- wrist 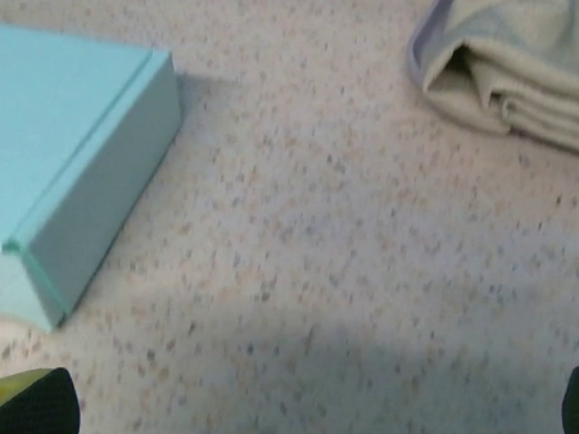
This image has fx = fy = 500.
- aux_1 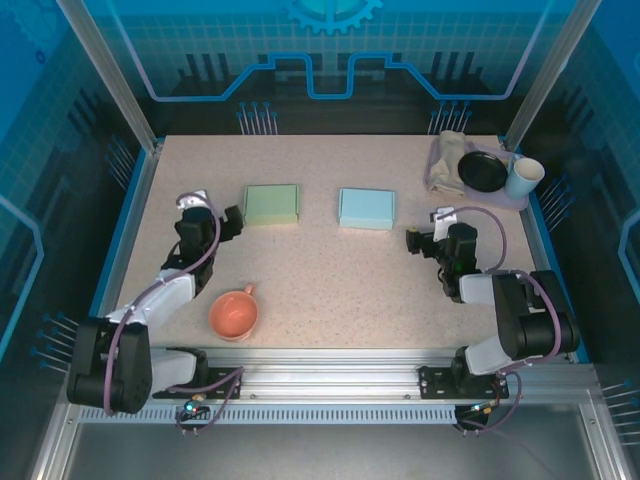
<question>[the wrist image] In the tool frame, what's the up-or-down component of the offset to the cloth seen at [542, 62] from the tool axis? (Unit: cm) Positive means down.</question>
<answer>-3.7</answer>
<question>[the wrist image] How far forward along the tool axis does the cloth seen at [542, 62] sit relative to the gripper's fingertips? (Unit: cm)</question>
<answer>13.3</answer>
